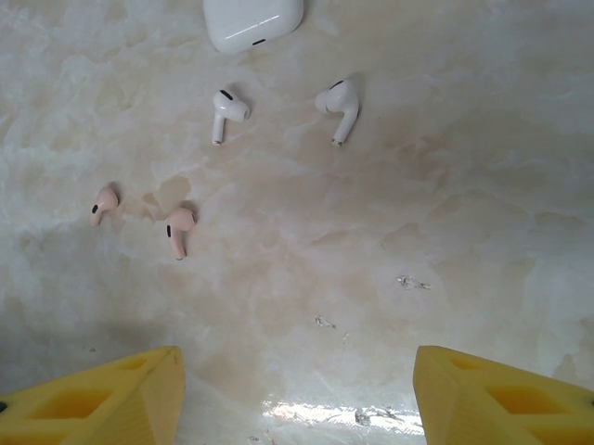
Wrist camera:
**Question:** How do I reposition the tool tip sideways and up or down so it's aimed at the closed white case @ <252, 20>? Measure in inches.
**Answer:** 1.0 inches left, then 3.5 inches up

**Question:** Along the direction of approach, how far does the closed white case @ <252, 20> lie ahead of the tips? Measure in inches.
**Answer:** About 6.4 inches

